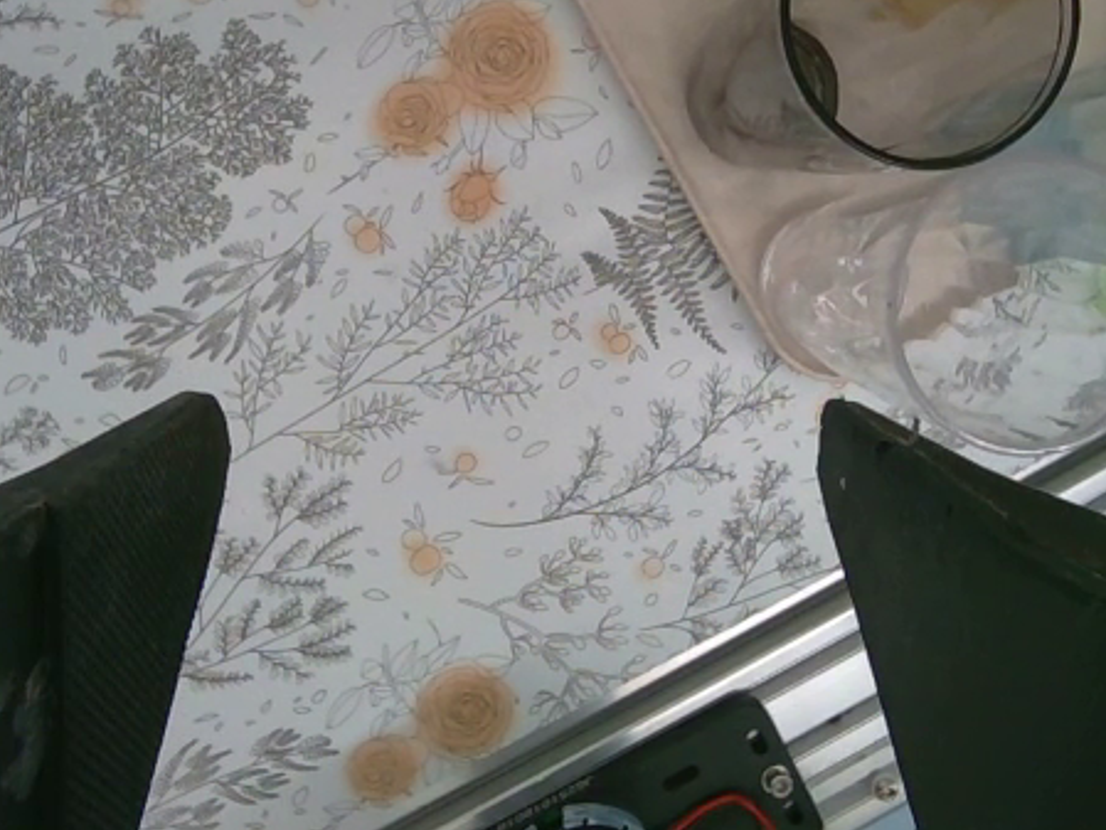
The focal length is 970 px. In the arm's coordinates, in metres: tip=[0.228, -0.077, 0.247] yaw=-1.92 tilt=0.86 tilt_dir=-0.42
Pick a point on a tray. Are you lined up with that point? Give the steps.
Tray: pixel (582, 23)
Where the gripper would land if it went straight down: (476, 333)
Gap right in the picture: about 0.043 m
Gap up in the picture: about 0.125 m
Picture right, in the arm's axes = (cos(yaw), sin(yaw)) = (cos(-1.92), sin(-1.92)) = (-0.342, -0.940)
Picture up, in the arm's axes = (-sin(yaw), cos(yaw)) = (0.940, -0.342)
Move = gap right * picture right + gap up * picture up = 0.043 * (-0.342, -0.940) + 0.125 * (0.940, -0.342) = (0.103, -0.083) m
Goal = tip + move = (0.228, -0.077) + (0.103, -0.083) = (0.331, -0.160) m
Distance to move = sqrt(0.103^2 + (-0.083)^2) = 0.132 m
Lined up (within 0.02 m)? 0.132 >= 0.02, so no
